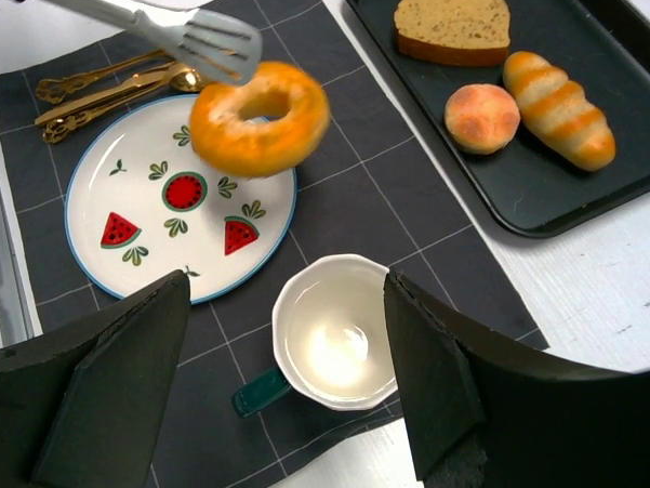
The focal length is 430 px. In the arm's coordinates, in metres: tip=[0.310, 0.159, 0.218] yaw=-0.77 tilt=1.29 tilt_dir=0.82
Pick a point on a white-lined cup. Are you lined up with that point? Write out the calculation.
White-lined cup: at (336, 331)
Going straight down, the gripper lands at: (301, 336)
Error right in the picture ~ 0.024 m
Error up in the picture ~ 0.016 m
Picture right, in the arm's axes = (cos(yaw), sin(yaw)) = (cos(-0.77), sin(-0.77)) = (0.718, -0.696)
Picture up, in the arm's axes = (-sin(yaw), cos(yaw)) = (0.696, 0.718)
Move = error right * picture right + error up * picture up = 0.024 * (0.718, -0.696) + 0.016 * (0.696, 0.718) = (0.028, -0.005) m
New position = tip + move = (0.310, 0.159) + (0.028, -0.005) = (0.338, 0.154) m
Distance to move = sqrt(0.028**2 + (-0.005)**2) = 0.028 m
Lined up (within 0.02 m)? 0.028 >= 0.02, so no
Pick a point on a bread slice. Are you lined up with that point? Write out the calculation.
Bread slice: at (452, 21)
Going straight down, the gripper lands at: (301, 336)
Error right in the picture ~ 0.143 m
Error up in the picture ~ 0.316 m
Picture right, in the arm's axes = (cos(yaw), sin(yaw)) = (cos(-0.77), sin(-0.77)) = (0.718, -0.696)
Picture up, in the arm's axes = (-sin(yaw), cos(yaw)) = (0.696, 0.718)
Move = error right * picture right + error up * picture up = 0.143 * (0.718, -0.696) + 0.316 * (0.696, 0.718) = (0.323, 0.127) m
New position = tip + move = (0.310, 0.159) + (0.323, 0.127) = (0.633, 0.286) m
Distance to move = sqrt(0.323**2 + 0.127**2) = 0.347 m
Lined up (within 0.02 m)? 0.347 >= 0.02, so no
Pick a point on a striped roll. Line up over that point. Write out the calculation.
Striped roll: at (559, 109)
Going straight down, the gripper lands at: (301, 336)
Error right in the picture ~ 0.214 m
Error up in the picture ~ 0.193 m
Picture right, in the arm's axes = (cos(yaw), sin(yaw)) = (cos(-0.77), sin(-0.77)) = (0.718, -0.696)
Picture up, in the arm's axes = (-sin(yaw), cos(yaw)) = (0.696, 0.718)
Move = error right * picture right + error up * picture up = 0.214 * (0.718, -0.696) + 0.193 * (0.696, 0.718) = (0.288, -0.010) m
New position = tip + move = (0.310, 0.159) + (0.288, -0.010) = (0.598, 0.149) m
Distance to move = sqrt(0.288**2 + (-0.010)**2) = 0.288 m
Lined up already (within 0.02 m)? 0.288 >= 0.02, so no
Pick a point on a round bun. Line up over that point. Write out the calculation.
Round bun: at (481, 117)
Going straight down, the gripper lands at: (301, 336)
Error right in the picture ~ 0.150 m
Error up in the picture ~ 0.191 m
Picture right, in the arm's axes = (cos(yaw), sin(yaw)) = (cos(-0.77), sin(-0.77)) = (0.718, -0.696)
Picture up, in the arm's axes = (-sin(yaw), cos(yaw)) = (0.696, 0.718)
Move = error right * picture right + error up * picture up = 0.150 * (0.718, -0.696) + 0.191 * (0.696, 0.718) = (0.241, 0.033) m
New position = tip + move = (0.310, 0.159) + (0.241, 0.033) = (0.551, 0.192) m
Distance to move = sqrt(0.241**2 + 0.033**2) = 0.243 m
Lined up already (within 0.02 m)? 0.243 >= 0.02, so no
